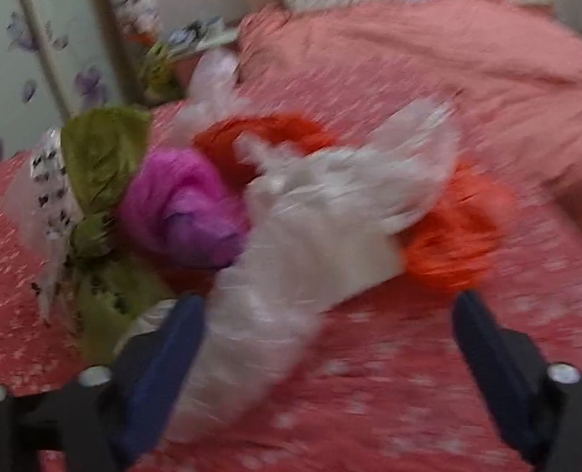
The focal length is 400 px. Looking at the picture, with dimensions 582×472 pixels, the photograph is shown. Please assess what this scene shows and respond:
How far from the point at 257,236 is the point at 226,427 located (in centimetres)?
10.4

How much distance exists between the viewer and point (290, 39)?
1.611 m

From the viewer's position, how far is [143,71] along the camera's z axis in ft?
7.197

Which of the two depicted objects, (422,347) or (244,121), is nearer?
(422,347)

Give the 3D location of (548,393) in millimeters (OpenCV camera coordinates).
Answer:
(52, 35, 64)

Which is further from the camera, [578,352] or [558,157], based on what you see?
[558,157]

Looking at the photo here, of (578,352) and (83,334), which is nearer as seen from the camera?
(578,352)

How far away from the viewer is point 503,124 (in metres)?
0.767

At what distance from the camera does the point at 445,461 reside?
15.1cm

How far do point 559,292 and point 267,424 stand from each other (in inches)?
7.26

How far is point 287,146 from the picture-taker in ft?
1.062

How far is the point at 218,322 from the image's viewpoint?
181mm

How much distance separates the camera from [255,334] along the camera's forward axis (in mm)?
177

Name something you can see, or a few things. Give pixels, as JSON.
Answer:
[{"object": "clear plastic bag", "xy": [308, 240]}]

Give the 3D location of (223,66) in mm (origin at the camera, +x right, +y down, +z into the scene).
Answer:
(-76, -179, 391)

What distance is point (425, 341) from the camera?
0.662 ft

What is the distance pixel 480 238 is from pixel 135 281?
21.4cm

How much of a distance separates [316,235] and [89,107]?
6.724 feet
